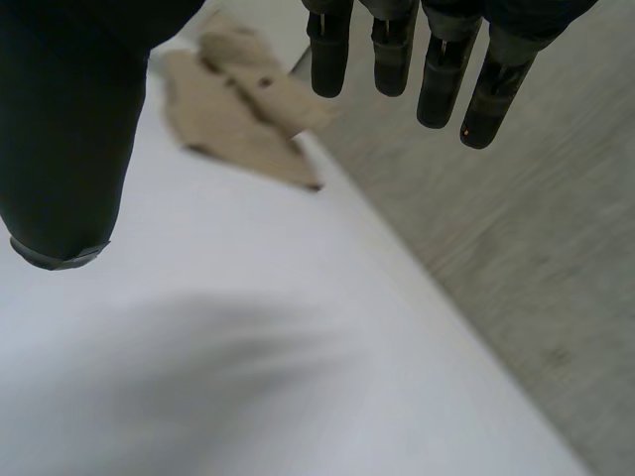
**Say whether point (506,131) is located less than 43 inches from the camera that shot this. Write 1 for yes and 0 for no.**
1

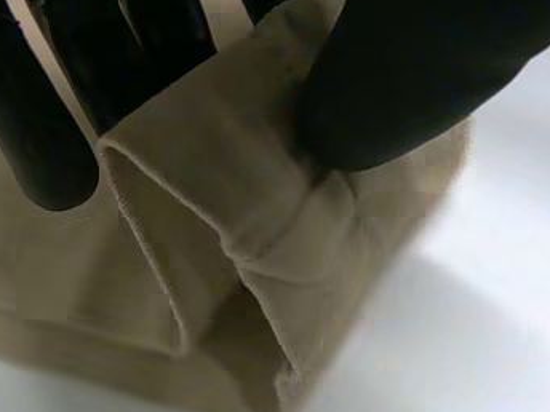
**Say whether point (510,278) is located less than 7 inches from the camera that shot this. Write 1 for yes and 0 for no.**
0

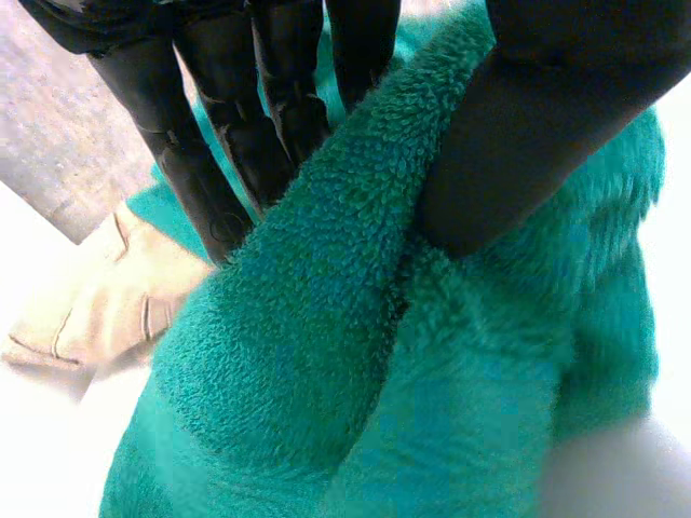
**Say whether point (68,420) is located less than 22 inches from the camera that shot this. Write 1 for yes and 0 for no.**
1

